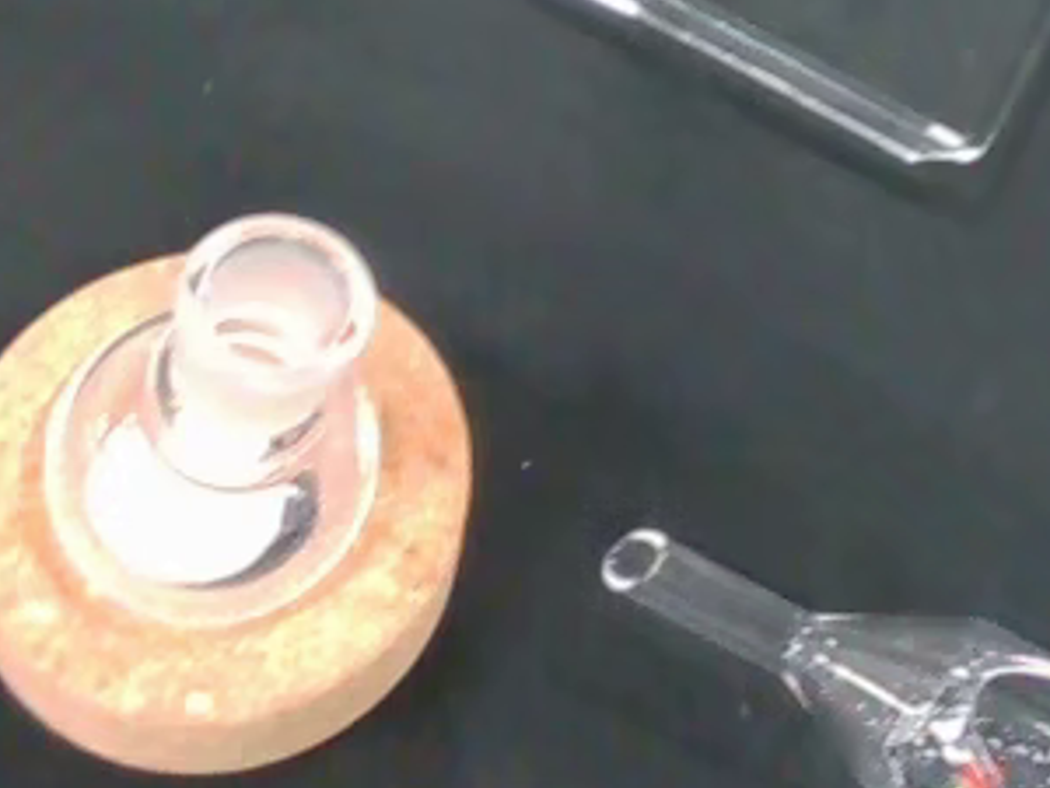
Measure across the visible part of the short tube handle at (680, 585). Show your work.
True size ≈ 3.5 cm
Edges: (613, 550), (790, 643)
Apparent size = sqrt((790 - 613)^2 + (643 - 550)^2) = 200 px
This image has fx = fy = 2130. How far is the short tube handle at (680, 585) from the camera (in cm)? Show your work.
Depth = focal length * true size / apparent size = 2130 * 3.5 / 200 = 37.3 cm
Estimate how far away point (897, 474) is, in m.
0.397
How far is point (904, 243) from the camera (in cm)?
42.4
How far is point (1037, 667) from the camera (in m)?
0.360
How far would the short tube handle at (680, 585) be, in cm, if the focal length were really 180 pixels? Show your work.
Depth = focal length * true size / apparent size = 180 * 3.5 / 200 = 3.1 cm
